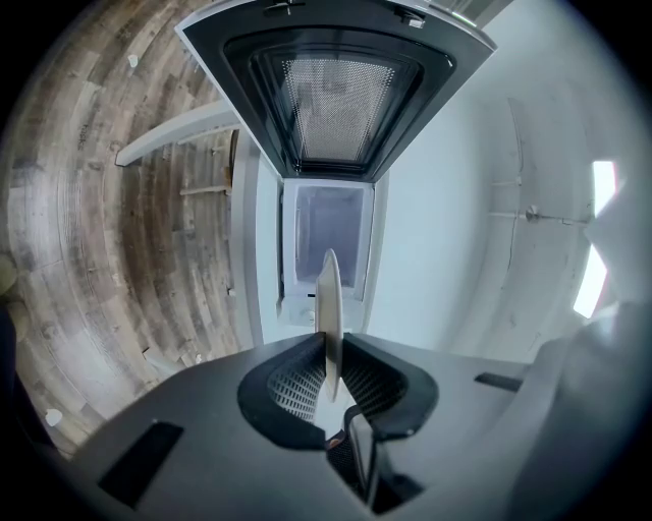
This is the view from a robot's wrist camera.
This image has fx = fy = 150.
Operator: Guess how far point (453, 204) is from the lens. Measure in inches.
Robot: roughly 56.5 in
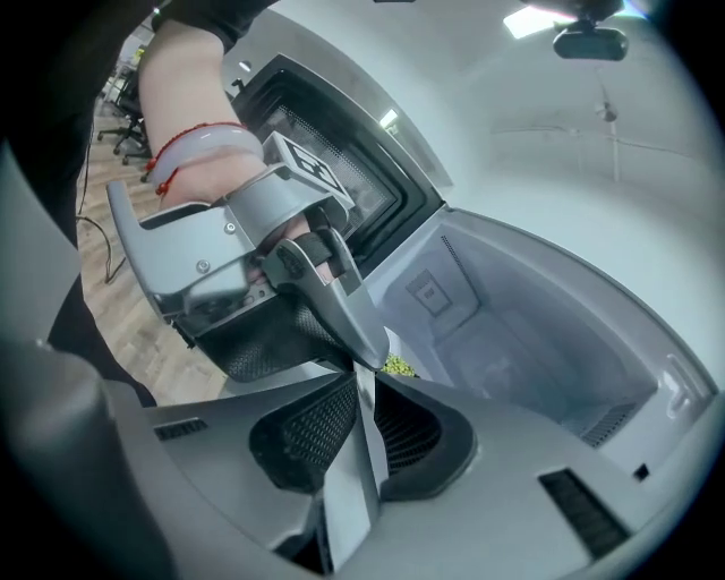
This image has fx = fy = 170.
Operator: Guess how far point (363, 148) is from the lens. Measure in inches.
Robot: roughly 7.5 in
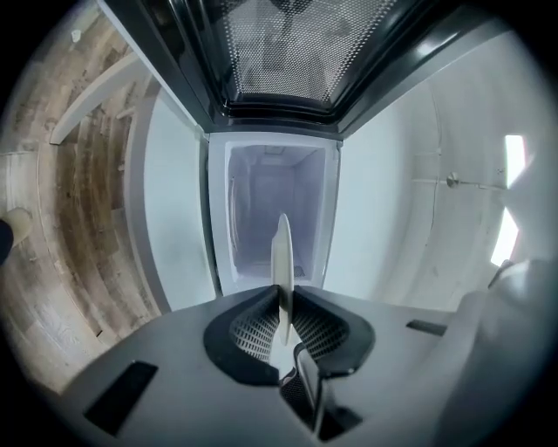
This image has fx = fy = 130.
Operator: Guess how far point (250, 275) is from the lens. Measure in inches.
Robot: roughly 11.3 in
